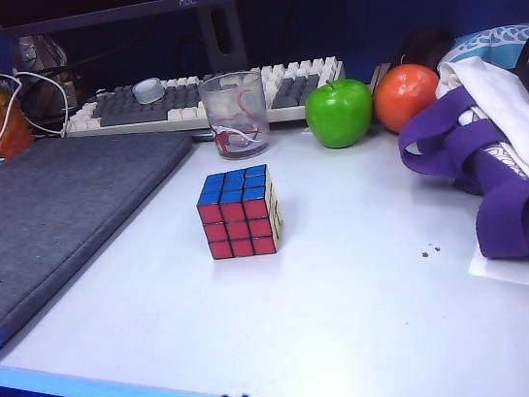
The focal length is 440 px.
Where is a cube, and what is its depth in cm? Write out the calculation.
Position in the image: (238, 209)
Edge pixels: (231, 171), (248, 255)
Apparent span = sqrt((248 - 231)**2 + (255 - 171)**2) = 86 px
Physical span ~ 7.6 cm
Distance = focal length * physical span / apparent span = 440 * 7.6 / 86 = 38.9 cm
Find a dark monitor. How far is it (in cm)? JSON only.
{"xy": [20, 16], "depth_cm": 65.3}
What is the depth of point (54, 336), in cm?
34.2
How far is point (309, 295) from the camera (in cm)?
32.9
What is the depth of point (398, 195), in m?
0.425
